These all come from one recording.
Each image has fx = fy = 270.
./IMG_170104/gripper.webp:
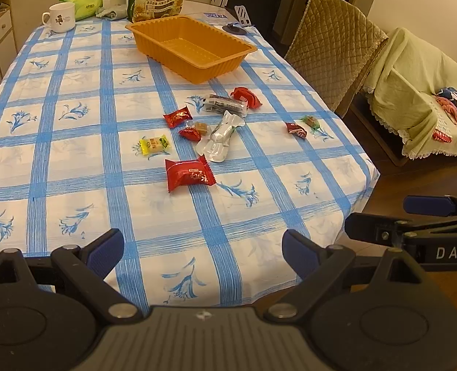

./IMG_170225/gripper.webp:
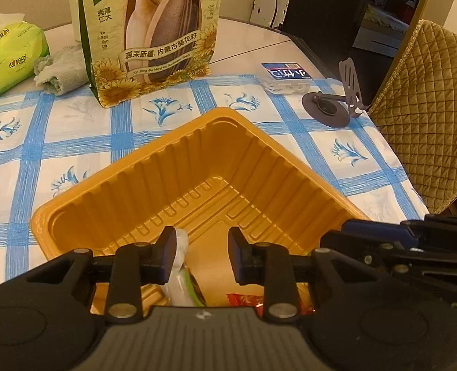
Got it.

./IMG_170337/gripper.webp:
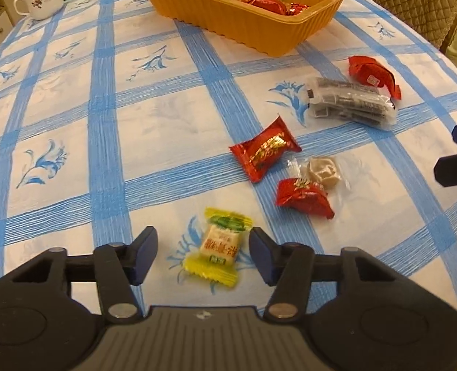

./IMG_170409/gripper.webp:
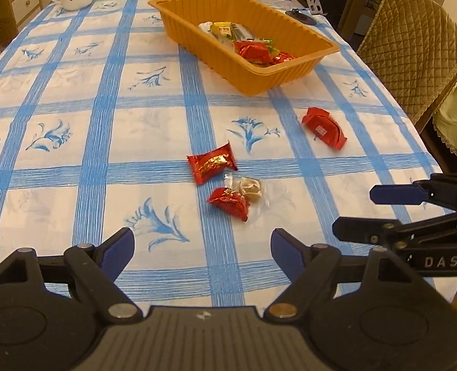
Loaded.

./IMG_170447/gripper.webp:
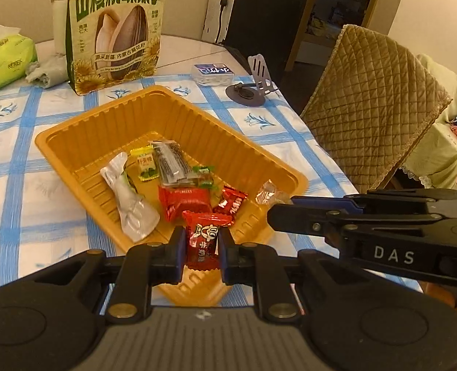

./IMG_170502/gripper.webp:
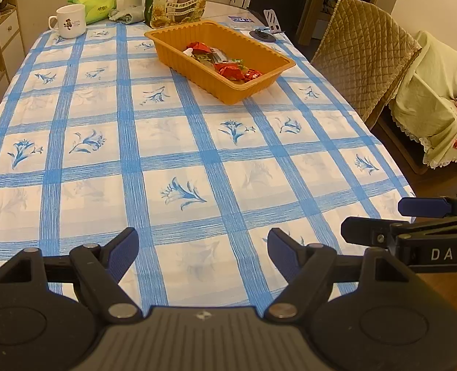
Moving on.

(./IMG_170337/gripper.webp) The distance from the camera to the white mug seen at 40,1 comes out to 36.0 centimetres.
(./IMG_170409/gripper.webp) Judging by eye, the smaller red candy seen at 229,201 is 24.7 centimetres from the camera.
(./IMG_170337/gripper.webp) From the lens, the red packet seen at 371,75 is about 24.0 centimetres away.
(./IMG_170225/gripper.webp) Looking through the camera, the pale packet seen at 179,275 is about 20.2 centimetres away.
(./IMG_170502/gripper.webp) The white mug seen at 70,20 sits 53.2 centimetres from the camera.
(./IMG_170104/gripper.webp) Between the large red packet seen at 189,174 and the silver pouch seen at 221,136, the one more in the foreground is the large red packet.
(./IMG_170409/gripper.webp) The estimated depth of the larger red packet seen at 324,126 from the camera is 33.1 centimetres.
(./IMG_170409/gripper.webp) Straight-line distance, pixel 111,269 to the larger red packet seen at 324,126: 30.6 centimetres.
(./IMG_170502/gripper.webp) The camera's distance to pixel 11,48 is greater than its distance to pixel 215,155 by 53.2 centimetres.
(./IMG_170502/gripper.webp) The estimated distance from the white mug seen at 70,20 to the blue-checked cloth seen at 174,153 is 52.0 centimetres.
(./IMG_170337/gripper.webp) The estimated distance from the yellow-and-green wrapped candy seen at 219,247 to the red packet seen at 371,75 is 23.0 centimetres.
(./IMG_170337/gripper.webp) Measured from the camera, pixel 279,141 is 19.2 centimetres away.
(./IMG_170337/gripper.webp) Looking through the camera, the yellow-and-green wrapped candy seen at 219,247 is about 16.2 centimetres away.
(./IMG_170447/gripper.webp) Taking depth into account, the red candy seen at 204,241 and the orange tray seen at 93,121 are 26.5 centimetres apart.
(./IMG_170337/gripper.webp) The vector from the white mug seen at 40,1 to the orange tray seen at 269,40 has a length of 48.8 centimetres.
